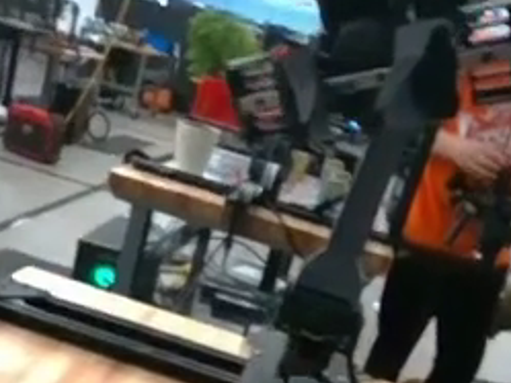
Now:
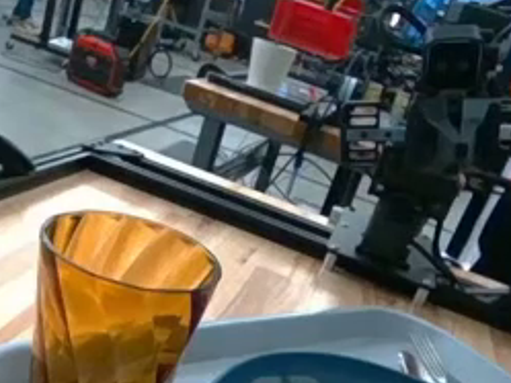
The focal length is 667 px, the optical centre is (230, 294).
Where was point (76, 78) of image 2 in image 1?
[13, 146]
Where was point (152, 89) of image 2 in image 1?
[91, 151]
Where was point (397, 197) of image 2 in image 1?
[304, 334]
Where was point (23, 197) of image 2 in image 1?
out of view
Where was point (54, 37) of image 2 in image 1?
out of view
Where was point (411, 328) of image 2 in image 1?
out of view
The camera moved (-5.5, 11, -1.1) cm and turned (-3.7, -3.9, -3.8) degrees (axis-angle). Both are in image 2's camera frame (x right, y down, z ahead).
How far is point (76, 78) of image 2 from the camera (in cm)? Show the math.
Same point in image 1: (13, 146)
Lens distortion: small
With the camera's turn undone = (13, 146) rotated by (3.7, 3.9, 3.8) degrees = (71, 91)
Shift in y = 91 - 78 = 13 px
Pixels from centre = 91 - 294 = -203 px
Depth = (focal length * move down - pixels from centre * move ahead) / shift = (667 * 11 - (-203) * (-1.1)) / 13 = (7337 - 223.3) / 13 = 7113.7 / 13 = 547.2 cm
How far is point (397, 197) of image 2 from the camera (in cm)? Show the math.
Same point in image 1: (304, 334)
Lens distortion: small
With the camera's turn undone = (304, 334) rotated by (3.7, 3.9, 3.8) degrees = (349, 297)
Shift in y = 297 - 197 = 100 px
Pixels from centre = 297 - 294 = 3 px
Depth = (focal length * move down - pixels from centre * move ahead) / shift = (667 * 11 - 3 * (-1.1)) / 100 = (7337 - (-3.3)) / 100 = 7340.3 / 100 = 73.4 cm
